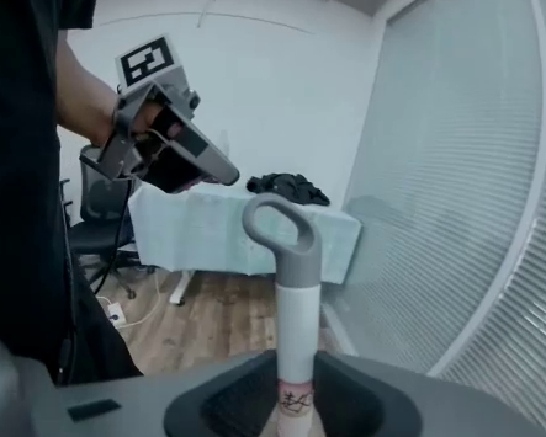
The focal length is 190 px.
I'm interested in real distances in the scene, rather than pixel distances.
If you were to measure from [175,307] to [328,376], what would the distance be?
1359mm

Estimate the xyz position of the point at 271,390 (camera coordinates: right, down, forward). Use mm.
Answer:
(-4, 98, 79)

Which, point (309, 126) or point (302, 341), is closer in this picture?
point (302, 341)

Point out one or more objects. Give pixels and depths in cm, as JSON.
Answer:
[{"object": "white handle", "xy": [295, 323], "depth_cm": 8.6}]

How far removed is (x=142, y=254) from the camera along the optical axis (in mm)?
970

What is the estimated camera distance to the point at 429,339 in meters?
0.45

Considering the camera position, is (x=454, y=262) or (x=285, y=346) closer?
(x=285, y=346)

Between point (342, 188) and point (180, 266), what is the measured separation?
121.9 cm

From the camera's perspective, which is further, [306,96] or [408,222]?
[306,96]

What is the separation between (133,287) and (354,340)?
162.2cm

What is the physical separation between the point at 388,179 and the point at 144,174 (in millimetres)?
1040

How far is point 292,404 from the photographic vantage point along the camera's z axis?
0.08 metres

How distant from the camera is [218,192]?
1.00m

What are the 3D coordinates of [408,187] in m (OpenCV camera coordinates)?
(0.628, -0.171, 0.753)

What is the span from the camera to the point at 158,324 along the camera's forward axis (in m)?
0.95

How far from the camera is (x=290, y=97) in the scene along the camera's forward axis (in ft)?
4.50

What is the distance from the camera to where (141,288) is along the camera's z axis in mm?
1223

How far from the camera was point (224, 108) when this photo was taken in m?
1.36
